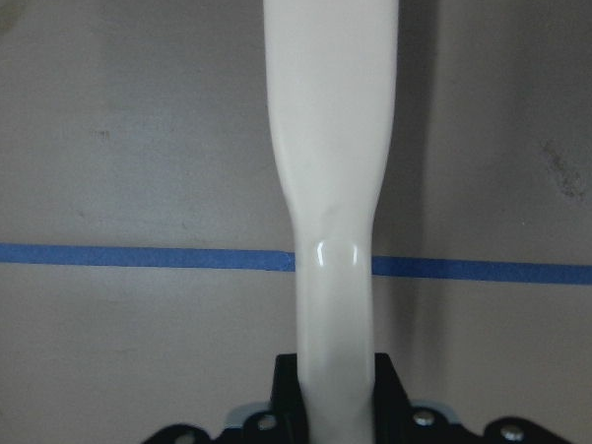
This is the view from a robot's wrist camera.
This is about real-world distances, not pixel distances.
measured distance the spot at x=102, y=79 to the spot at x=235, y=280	11 cm
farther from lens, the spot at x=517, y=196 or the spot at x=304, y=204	the spot at x=517, y=196
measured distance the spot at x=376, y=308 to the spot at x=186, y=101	13 cm
